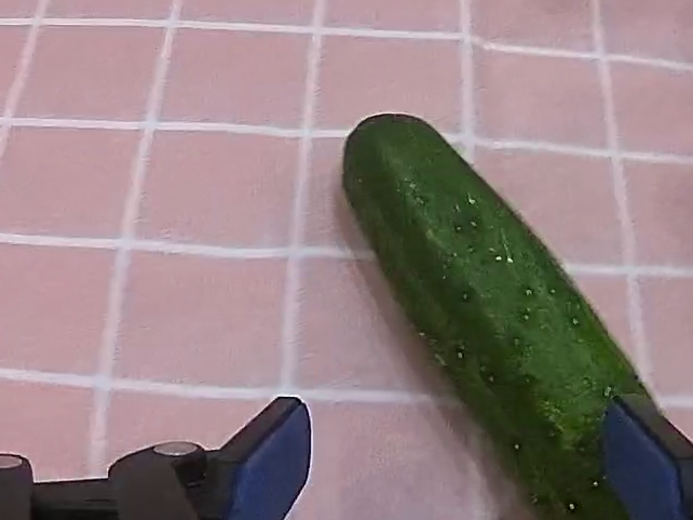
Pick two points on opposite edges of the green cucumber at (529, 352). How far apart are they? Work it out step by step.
Real span ≈ 3.7 cm
Endpoints: (459, 397), (594, 312)
Span in the image = √((594 − 459)² + (397 − 312)²) = 160 px
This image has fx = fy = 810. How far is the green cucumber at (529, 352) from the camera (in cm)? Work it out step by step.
Depth = focal length × real span ÷ span in the image = 810 × 3.7 ÷ 160 = 18.7 cm
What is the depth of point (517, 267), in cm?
18.5
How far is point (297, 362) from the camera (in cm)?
19.9
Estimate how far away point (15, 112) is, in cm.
21.8
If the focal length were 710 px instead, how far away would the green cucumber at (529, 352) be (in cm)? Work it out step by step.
Depth = focal length × real span ÷ span in the image = 710 × 3.7 ÷ 160 = 16.4 cm
